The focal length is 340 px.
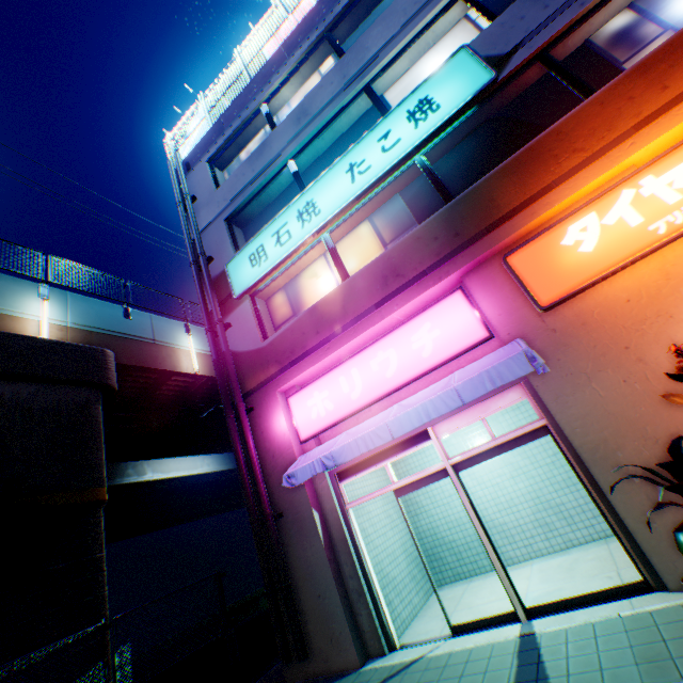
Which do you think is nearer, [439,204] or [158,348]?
[439,204]

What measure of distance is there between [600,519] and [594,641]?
399 cm

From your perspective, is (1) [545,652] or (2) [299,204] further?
(2) [299,204]

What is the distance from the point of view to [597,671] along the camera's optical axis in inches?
141

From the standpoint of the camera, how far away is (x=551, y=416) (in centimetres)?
552

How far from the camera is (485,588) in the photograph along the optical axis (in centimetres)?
711

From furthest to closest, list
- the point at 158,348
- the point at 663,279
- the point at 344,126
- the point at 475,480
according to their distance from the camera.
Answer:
the point at 158,348, the point at 344,126, the point at 475,480, the point at 663,279

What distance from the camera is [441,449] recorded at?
249 inches

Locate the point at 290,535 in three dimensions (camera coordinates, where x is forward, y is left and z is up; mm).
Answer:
(7199, 1069, -4083)

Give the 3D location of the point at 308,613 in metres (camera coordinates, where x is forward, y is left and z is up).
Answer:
(6.64, 0.63, -5.28)

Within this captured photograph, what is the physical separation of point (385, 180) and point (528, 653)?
8564 millimetres

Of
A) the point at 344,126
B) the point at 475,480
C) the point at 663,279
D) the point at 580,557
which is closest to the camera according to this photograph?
the point at 663,279

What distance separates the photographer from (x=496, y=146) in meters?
7.21

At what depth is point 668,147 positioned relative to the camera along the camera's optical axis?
217 inches

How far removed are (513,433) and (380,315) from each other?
3265 mm

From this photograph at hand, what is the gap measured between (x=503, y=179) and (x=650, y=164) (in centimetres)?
207

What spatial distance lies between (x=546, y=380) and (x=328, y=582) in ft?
17.9

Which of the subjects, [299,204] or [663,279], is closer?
[663,279]

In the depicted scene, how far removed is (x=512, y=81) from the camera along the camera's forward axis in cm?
680

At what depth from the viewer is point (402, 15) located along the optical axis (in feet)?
27.8

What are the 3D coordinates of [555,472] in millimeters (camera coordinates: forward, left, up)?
(7770, -4868, -2974)

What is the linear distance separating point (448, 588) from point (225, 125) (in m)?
15.3

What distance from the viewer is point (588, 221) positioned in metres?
5.55
